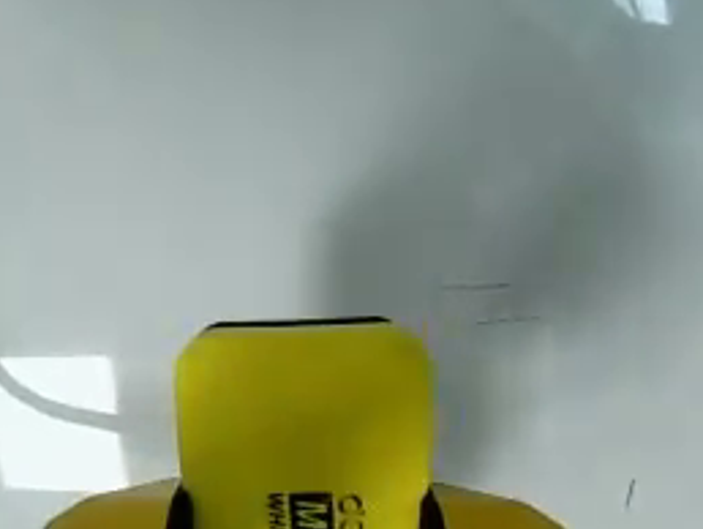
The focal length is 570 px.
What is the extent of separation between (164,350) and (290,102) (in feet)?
0.307

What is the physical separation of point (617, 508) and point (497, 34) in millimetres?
195

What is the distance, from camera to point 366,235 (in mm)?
191

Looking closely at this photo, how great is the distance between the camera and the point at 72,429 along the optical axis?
184mm

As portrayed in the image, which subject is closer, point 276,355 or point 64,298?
point 276,355

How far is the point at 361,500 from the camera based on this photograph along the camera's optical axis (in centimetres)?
9.5

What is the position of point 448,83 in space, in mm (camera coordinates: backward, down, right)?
(-190, -62, 34)

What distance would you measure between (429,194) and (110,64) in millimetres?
119

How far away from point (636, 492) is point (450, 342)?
0.113 meters

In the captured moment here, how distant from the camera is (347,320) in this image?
0.103 meters

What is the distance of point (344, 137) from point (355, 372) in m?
0.108

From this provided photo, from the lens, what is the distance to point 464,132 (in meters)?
0.192

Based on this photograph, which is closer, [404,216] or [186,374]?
[186,374]

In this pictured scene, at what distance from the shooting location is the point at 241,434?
9.5 centimetres

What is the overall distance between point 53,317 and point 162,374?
4.4cm

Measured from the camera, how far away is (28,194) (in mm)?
177

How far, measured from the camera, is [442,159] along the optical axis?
0.629 ft

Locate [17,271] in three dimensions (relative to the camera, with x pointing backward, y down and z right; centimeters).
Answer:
(-17.8, 0.3, -11.7)

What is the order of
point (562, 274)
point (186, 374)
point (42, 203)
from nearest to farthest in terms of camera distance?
1. point (186, 374)
2. point (42, 203)
3. point (562, 274)

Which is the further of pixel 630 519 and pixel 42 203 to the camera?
pixel 630 519

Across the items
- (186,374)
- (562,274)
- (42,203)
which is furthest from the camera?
(562,274)

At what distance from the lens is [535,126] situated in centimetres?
19.5

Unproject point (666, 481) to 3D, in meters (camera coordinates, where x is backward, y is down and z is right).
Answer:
(-0.211, 0.095, 0.138)
